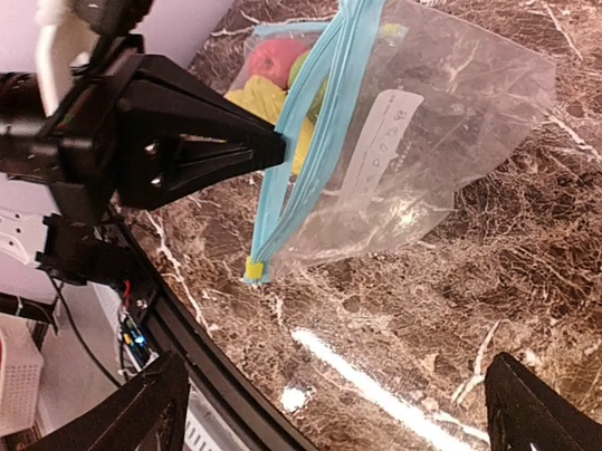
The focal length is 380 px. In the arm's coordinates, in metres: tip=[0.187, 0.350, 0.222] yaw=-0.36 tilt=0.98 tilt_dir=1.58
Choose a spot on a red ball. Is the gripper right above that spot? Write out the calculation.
Red ball: pixel (273, 59)
Going straight down, the gripper lands at: (468, 356)
Offset right in the image: about -0.147 m
Offset up in the image: about 0.290 m
Image right, in the arm's axes = (cos(yaw), sin(yaw)) = (cos(-0.36), sin(-0.36)) = (0.936, -0.352)
Image up, in the arm's axes = (-sin(yaw), cos(yaw)) = (0.352, 0.936)
Move = offset right * image right + offset up * image up = -0.147 * (0.936, -0.352) + 0.290 * (0.352, 0.936) = (-0.036, 0.323) m
Goal = tip + move = (0.187, 0.350) + (-0.036, 0.323) = (0.151, 0.673) m
Distance to move = sqrt((-0.036)^2 + 0.323^2) = 0.325 m
Lined up (within 0.02 m)? 0.325 >= 0.02, so no
